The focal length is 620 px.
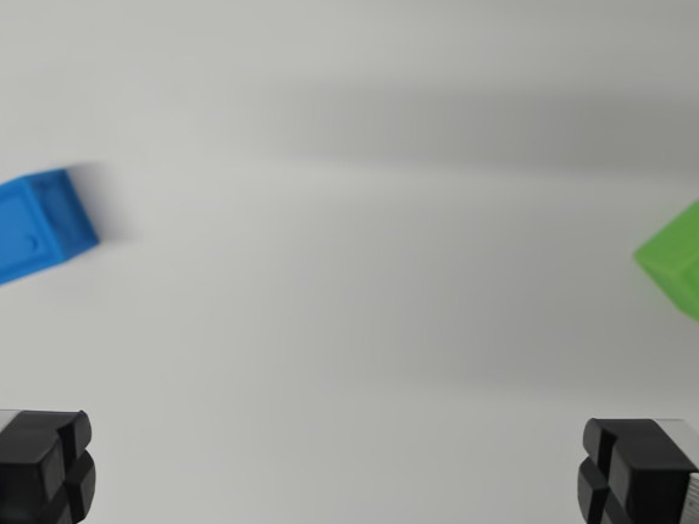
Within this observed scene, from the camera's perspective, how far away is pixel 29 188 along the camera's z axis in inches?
13.74

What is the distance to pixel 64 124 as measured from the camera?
39.2cm

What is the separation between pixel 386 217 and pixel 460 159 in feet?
0.198

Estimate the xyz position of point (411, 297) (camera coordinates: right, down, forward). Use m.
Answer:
(0.042, 0.024, 0.416)

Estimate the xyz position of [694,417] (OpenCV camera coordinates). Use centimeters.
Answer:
(24.2, 10.9, 43.4)

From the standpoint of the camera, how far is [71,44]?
382mm

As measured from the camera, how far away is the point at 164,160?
15.62 inches

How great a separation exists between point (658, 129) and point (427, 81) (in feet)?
0.488

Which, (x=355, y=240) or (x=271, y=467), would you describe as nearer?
(x=355, y=240)

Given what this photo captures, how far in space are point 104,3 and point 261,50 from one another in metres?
0.098

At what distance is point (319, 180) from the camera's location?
0.399 m

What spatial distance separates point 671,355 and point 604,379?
47 millimetres

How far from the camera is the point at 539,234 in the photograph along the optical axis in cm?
40.7

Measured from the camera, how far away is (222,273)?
412 mm

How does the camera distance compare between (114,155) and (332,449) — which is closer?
(114,155)

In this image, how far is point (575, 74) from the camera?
0.385m

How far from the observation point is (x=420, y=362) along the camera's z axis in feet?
1.396

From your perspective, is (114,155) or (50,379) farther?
(50,379)

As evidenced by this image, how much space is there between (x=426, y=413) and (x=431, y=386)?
0.067 ft

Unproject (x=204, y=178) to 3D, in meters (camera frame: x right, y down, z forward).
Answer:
(-0.093, -0.054, 0.399)

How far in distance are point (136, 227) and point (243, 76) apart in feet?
0.394
